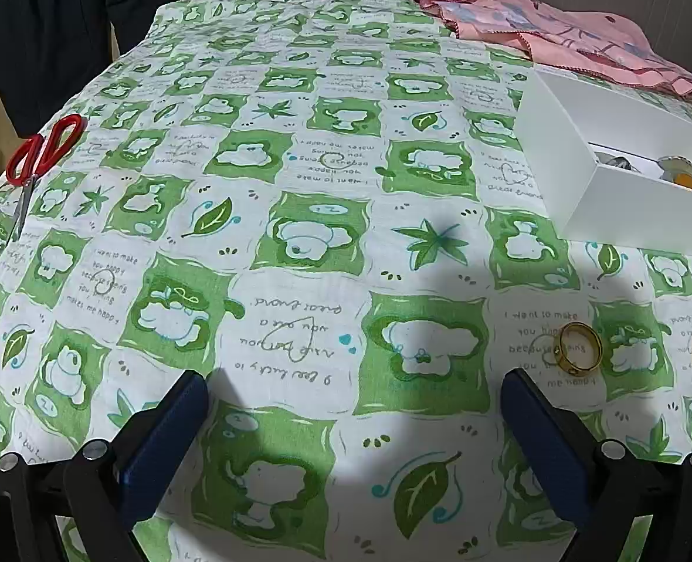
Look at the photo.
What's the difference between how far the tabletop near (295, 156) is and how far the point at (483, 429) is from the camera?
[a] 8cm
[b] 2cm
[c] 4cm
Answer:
a
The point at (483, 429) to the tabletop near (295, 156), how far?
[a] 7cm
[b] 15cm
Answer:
b
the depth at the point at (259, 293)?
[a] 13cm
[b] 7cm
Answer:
a
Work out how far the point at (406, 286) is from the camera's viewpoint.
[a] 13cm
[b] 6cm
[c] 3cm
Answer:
a
